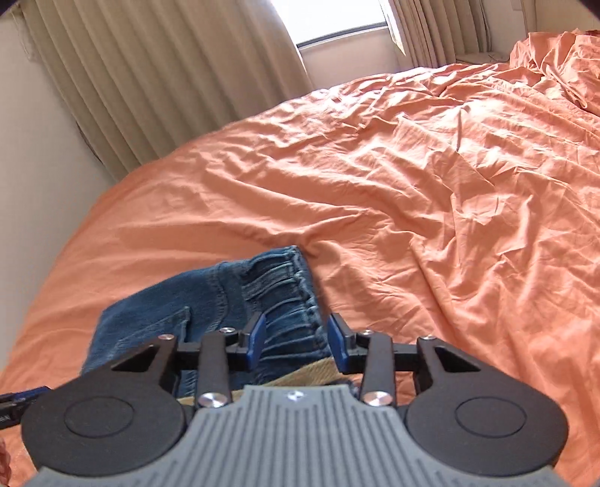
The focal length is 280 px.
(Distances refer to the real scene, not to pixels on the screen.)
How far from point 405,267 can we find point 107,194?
42.75 inches

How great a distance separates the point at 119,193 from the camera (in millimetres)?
849

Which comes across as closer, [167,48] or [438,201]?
[438,201]

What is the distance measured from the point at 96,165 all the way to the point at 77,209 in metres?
0.396

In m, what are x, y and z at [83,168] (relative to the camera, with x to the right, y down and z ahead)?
(-1.350, -0.521, 1.356)

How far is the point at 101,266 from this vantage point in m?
0.501

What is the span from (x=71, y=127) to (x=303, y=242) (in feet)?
6.235

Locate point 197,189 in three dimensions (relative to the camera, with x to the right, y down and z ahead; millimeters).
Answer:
(-213, -133, 575)

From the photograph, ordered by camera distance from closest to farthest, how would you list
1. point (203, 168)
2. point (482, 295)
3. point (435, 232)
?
point (482, 295)
point (435, 232)
point (203, 168)

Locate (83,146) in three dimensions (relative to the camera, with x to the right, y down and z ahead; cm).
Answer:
(-139.6, -68.4, 135.4)

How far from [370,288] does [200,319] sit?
0.550 ft

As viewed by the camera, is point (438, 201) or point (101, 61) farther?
point (101, 61)

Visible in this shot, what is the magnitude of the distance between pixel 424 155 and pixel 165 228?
0.449m

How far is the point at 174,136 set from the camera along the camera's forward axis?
56.56 inches

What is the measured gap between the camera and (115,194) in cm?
85.4

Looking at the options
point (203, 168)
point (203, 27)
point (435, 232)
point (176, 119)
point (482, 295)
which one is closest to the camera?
point (482, 295)

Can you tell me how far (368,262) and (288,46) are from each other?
1.353m

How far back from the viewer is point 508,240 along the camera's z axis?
0.230 metres

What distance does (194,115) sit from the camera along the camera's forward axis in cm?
136.8

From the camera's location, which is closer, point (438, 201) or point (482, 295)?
point (482, 295)

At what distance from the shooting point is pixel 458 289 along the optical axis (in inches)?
8.73

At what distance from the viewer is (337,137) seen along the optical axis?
0.523 metres

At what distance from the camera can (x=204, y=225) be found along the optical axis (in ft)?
1.394
